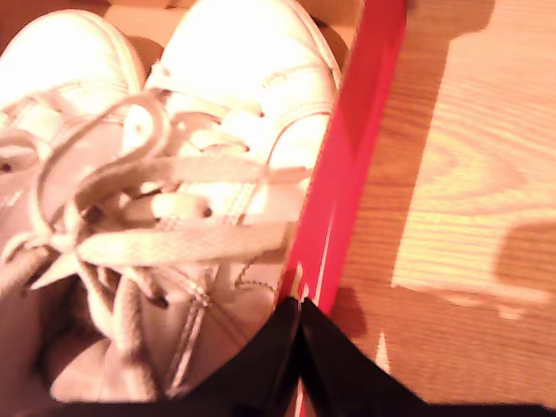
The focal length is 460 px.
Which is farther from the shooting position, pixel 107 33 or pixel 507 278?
pixel 107 33

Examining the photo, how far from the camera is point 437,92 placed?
221 mm

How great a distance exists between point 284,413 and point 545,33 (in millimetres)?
217

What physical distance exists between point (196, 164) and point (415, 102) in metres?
0.114

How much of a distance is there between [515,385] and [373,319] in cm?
5.8

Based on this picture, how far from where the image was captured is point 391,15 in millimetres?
196

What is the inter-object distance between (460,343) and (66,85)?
0.208m

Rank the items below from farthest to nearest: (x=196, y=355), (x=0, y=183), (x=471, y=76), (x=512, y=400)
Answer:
(x=471, y=76)
(x=0, y=183)
(x=512, y=400)
(x=196, y=355)

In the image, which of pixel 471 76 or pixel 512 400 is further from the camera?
pixel 471 76

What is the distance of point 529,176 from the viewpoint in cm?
19.8

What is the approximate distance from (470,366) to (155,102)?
0.171 metres

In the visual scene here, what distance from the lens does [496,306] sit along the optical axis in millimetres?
184

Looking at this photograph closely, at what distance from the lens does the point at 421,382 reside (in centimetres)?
18.2

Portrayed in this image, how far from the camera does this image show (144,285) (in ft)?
0.483

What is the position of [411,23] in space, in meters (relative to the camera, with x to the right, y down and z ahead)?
(0.070, -0.097, 0.237)

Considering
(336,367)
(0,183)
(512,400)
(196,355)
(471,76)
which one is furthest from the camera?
(471,76)

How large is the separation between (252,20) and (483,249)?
5.49 inches

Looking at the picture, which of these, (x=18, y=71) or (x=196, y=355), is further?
(x=18, y=71)

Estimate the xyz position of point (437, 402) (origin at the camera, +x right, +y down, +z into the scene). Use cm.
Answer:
(6.3, 7.7, 17.8)

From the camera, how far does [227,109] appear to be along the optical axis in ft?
0.648

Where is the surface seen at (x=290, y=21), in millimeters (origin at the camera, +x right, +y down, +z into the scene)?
(5, -80, 195)

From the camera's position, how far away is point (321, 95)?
7.21 inches

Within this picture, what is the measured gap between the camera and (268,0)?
0.199 meters
